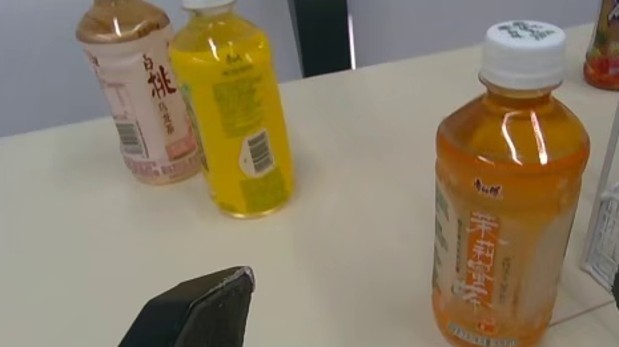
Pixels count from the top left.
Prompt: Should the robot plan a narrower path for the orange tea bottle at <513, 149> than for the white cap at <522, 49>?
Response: no

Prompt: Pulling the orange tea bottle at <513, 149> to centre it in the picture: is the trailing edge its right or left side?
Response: right

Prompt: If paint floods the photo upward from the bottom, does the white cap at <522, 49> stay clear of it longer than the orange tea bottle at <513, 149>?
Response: yes

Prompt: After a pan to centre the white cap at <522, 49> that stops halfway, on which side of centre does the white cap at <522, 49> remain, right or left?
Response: right

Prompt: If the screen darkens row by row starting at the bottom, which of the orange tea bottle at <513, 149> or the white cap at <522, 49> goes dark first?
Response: the orange tea bottle

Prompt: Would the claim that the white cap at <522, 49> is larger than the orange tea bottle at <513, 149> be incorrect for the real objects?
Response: yes

